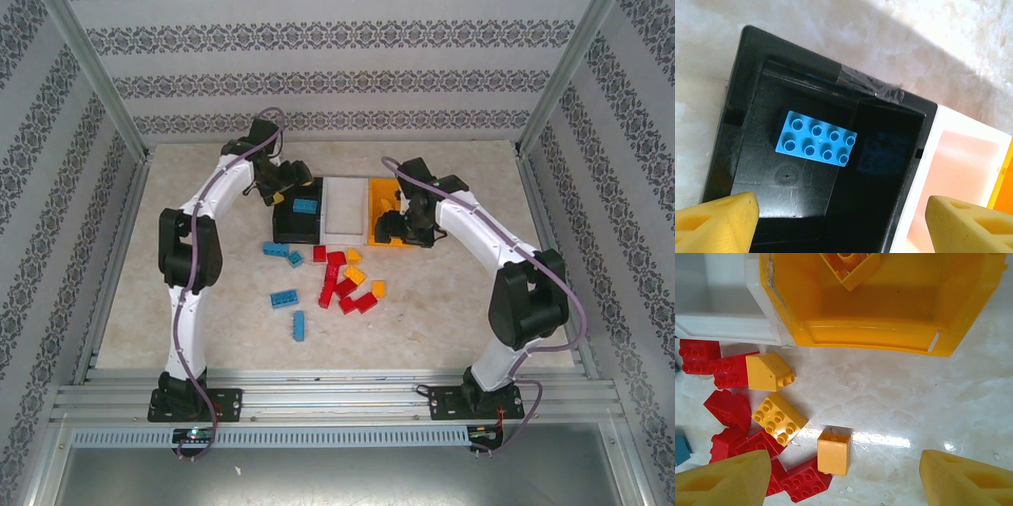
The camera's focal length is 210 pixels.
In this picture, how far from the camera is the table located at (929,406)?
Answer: 192 mm
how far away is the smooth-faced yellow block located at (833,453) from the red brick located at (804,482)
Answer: 50 mm
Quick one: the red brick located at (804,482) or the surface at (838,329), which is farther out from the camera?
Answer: the red brick located at (804,482)
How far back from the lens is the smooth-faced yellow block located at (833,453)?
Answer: 209 mm
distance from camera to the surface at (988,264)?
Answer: 94 mm
